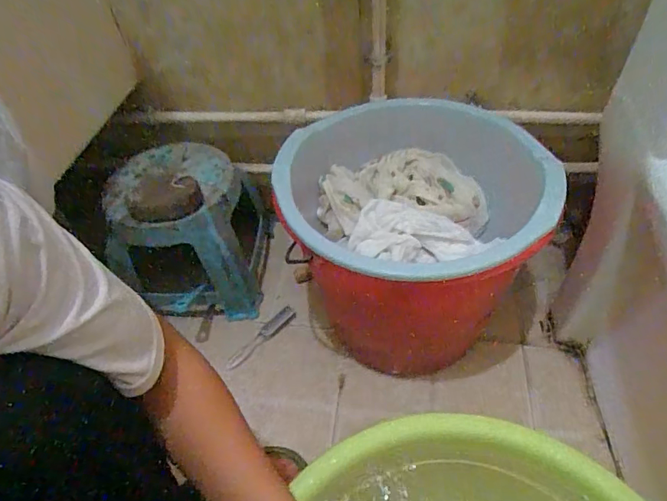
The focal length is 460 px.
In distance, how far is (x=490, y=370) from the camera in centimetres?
77.8

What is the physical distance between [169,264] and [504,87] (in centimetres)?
67.2

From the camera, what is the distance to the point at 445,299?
2.912 feet

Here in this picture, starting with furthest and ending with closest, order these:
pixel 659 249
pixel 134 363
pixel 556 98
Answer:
pixel 556 98 → pixel 659 249 → pixel 134 363

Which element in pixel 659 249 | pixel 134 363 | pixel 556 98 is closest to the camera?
pixel 134 363

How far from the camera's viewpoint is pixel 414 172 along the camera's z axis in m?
0.683

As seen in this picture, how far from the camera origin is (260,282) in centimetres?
86.9

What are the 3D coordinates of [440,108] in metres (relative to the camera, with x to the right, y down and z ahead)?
(0.155, -0.207, 0.676)

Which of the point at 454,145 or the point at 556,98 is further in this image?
the point at 556,98

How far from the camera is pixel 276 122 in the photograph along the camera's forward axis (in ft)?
2.683

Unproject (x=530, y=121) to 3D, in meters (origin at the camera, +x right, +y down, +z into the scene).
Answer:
(0.327, -0.214, 0.771)

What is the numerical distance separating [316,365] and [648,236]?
1.733 ft

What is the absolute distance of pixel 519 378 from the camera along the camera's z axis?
768mm

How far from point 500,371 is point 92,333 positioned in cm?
66.8

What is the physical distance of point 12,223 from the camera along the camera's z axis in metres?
0.236

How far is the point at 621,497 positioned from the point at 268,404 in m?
0.487

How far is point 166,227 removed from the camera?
0.739m

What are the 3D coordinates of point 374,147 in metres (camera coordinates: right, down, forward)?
(0.062, -0.156, 0.701)

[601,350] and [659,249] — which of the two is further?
[601,350]

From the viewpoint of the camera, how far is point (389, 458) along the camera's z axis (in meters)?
0.518

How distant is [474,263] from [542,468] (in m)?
0.233

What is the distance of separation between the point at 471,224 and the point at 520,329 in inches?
10.93

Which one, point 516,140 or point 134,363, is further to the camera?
point 516,140
